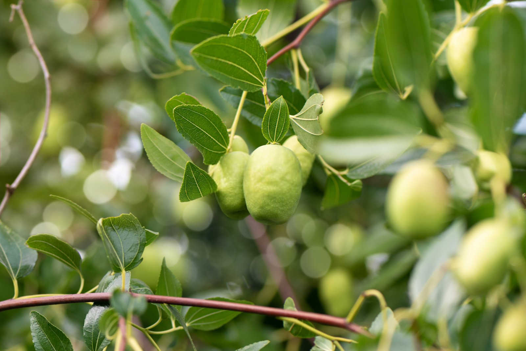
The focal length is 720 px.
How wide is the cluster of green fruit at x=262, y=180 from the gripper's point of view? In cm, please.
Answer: around 4.0 centimeters
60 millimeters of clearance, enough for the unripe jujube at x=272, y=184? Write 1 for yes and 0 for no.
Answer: 1
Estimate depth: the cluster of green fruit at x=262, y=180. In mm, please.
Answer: around 285 millimeters
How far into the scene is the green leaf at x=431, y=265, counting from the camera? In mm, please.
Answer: around 265 millimeters
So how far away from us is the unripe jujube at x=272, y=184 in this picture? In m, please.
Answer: around 0.284 meters
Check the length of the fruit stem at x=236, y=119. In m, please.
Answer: around 0.028 meters
